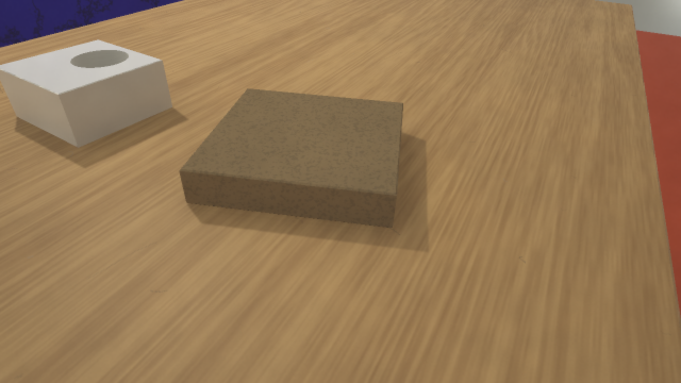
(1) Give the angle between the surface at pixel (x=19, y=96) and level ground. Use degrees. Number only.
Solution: 90
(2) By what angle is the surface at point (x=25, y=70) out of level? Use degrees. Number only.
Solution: 0
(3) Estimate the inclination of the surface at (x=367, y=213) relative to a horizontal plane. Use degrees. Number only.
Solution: 90
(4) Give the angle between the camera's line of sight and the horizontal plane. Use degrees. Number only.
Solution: 36
